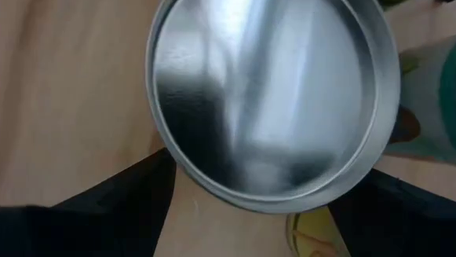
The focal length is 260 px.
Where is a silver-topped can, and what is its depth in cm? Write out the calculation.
Pixel: (270, 92)
Opposite edges: (147, 93), (399, 93)
Apparent size = 399 - 147 = 252 px
Real size ≈ 7.5 cm
Distance = focal length · real size / apparent size = 260 · 7.5 / 252 = 7.7 cm
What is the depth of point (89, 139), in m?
0.139
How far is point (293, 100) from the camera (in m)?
0.079
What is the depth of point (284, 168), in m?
0.077
